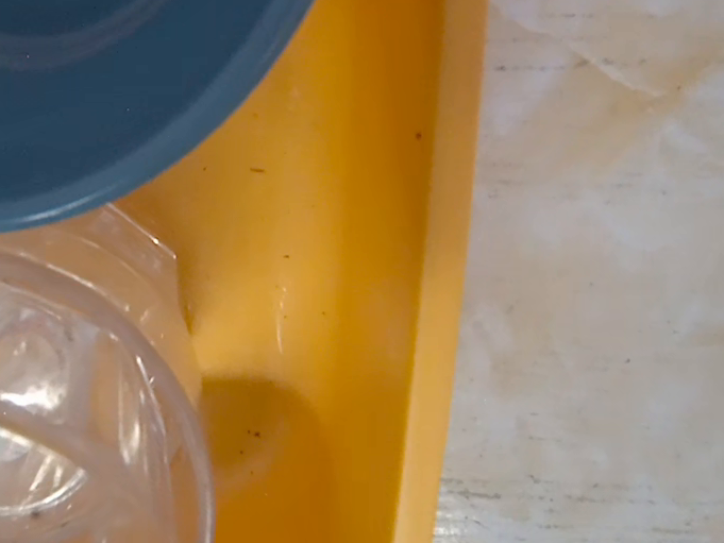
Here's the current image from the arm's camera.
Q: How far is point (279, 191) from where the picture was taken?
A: 19.6 cm
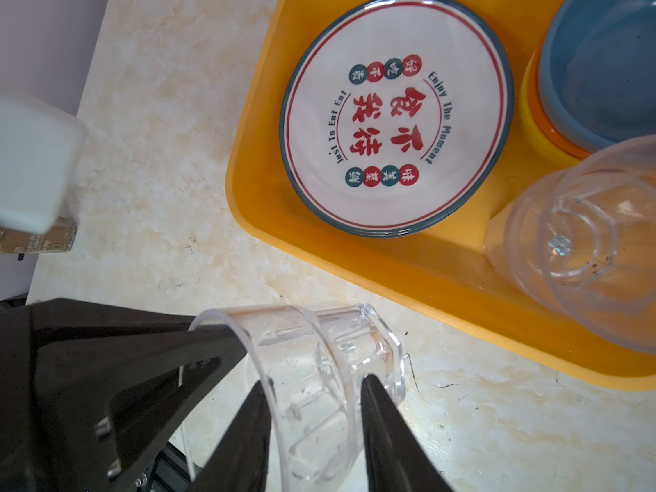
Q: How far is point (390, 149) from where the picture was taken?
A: 25.6 cm
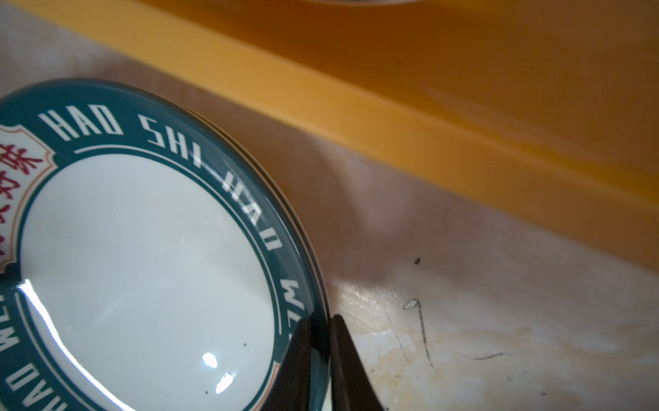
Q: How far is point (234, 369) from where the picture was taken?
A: 12.0 cm
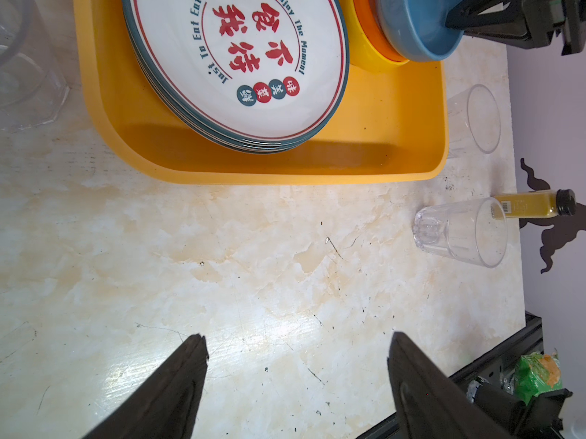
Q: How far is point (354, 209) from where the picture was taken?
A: 32.0 cm
